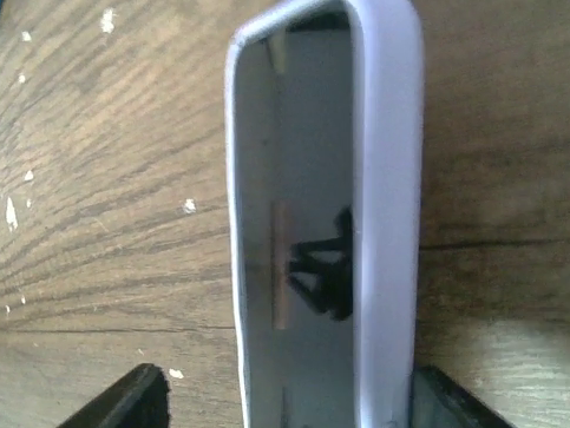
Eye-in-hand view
What depth does the camera see the surface at (373, 86) at, in centimeters? No need to be exact. Don't use digits. -> Eight centimetres
Is it the surface at (155, 370) or the surface at (110, 357) that's closer to the camera? -> The surface at (155, 370)
Give the depth of the surface at (80, 2) relative to the camera. Use centimeters. No need to be exact. Don't use digits. -> Twenty centimetres
How far off is the surface at (430, 4) from whoever took this picture, in centimeters? No need to be exact. Don't use digits. -> Eleven centimetres
Can you tell how far the surface at (509, 41) is from the camera, in centimeters? No need to be exact. Don't use digits. -> Ten centimetres
Can you tell how far the surface at (67, 107) is from the camera, in centimeters? No need to be exact. Don't use digits. -> Twenty-two centimetres
So how far is the surface at (430, 4) from the surface at (509, 41), in centimeters? No need to be exact. Don't use digits. -> Two centimetres
What is the distance between the surface at (80, 2) and the surface at (373, 86), measured point to point, in centimeters? No need to be exact. Don't use digits. -> Seventeen centimetres
